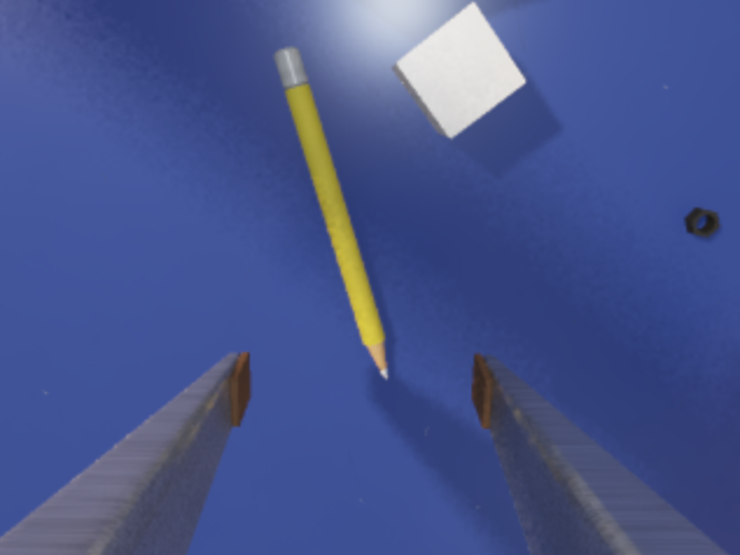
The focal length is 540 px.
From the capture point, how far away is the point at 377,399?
0.22 meters

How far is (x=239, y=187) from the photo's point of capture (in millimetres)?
192

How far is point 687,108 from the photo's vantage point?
18.6cm

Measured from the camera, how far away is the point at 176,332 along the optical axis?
0.689 ft

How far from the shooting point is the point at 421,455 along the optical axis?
23.1 centimetres

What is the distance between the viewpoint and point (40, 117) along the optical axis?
0.18m

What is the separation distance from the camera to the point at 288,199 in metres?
0.19

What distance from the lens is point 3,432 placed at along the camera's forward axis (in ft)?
0.73

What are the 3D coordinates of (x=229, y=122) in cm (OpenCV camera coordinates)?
(-4.9, -5.5, 18.4)

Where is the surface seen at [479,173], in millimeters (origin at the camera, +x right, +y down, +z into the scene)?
(40, -38, 192)
